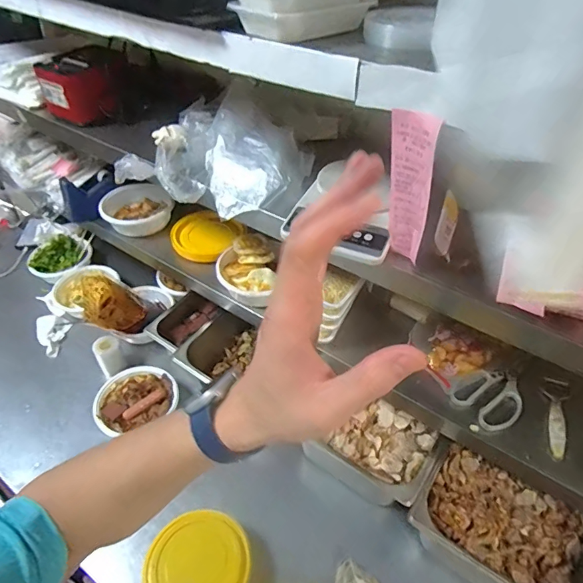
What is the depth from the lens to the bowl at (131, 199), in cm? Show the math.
Opposite edges: (98, 208), (174, 208)
Actual size across the line of sight ≈ 18.7 cm
Size in pixels = 174 - 98 = 76 px
Focal length ≈ 440 px
Depth = focal length * actual size / size in pixels = 440 * 18.7 / 76 = 108.3 cm
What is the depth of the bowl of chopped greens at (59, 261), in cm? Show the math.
Opposite edges: (31, 273), (90, 241)
Actual size across the line of sight ≈ 19.7 cm
Size in pixels = sqrt((90 - 31)^2 + (273 - 241)^2) = 67 px
Depth = focal length * actual size / size in pixels = 440 * 19.7 / 67 = 129.4 cm
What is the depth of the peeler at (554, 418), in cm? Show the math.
Opposite edges: (555, 379), (555, 460)
Actual size across the line of sight ≈ 12.7 cm
Size in pixels = 460 - 379 = 81 px
Depth = focal length * actual size / size in pixels = 440 * 12.7 / 81 = 69.0 cm
